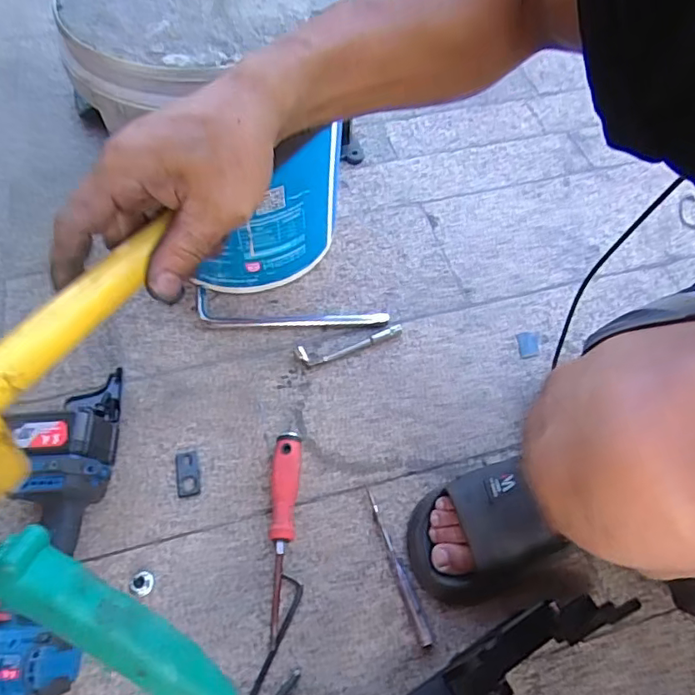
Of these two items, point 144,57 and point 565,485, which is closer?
point 565,485

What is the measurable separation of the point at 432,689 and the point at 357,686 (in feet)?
0.342

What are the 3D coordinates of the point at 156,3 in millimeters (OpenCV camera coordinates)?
(-165, -297, 490)

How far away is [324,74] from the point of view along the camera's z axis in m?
0.293

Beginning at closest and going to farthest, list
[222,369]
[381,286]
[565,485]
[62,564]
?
[62,564] → [565,485] → [222,369] → [381,286]

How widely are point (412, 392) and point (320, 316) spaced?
15.7cm

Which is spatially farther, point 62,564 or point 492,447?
point 492,447

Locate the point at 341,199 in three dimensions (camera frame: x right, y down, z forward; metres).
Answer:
(-0.009, -0.221, 0.847)

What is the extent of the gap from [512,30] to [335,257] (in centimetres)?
46.9

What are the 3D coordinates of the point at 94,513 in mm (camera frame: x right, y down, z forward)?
(-269, 177, 603)

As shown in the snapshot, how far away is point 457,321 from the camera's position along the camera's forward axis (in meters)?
0.743

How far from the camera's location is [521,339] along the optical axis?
0.728 m

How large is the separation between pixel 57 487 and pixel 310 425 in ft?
0.877

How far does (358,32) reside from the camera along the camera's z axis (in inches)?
11.81

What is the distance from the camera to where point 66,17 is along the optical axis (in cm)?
50.0

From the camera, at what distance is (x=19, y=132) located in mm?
873

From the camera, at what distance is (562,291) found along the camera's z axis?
2.518 feet

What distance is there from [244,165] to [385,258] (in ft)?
1.725

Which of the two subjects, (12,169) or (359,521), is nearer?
(359,521)

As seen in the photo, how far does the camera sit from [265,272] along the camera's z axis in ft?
2.358

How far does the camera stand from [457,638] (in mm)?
547

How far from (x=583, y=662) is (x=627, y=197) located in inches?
25.48

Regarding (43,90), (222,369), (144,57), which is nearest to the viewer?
(144,57)
